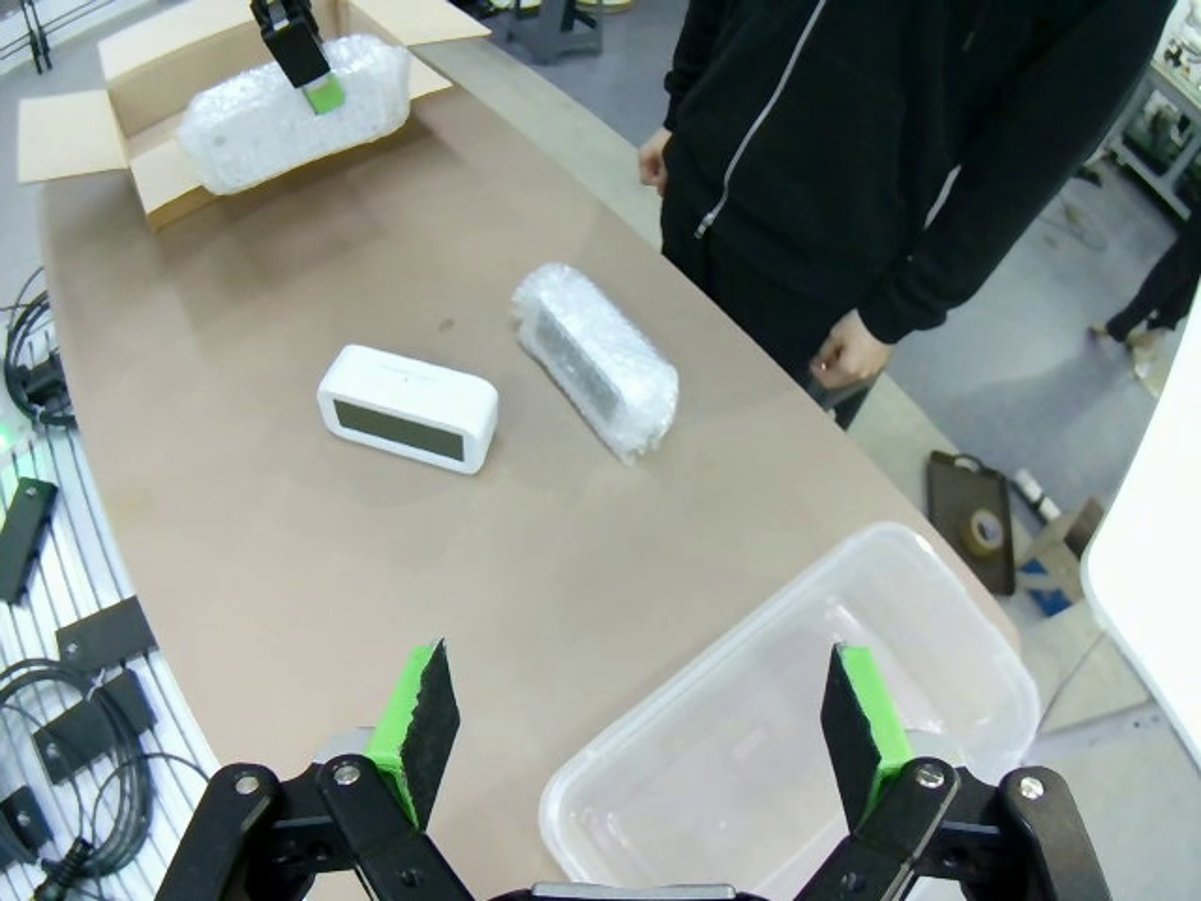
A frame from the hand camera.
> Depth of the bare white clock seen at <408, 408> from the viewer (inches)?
~19.2 inches
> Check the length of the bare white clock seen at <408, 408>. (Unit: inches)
~5.5 inches
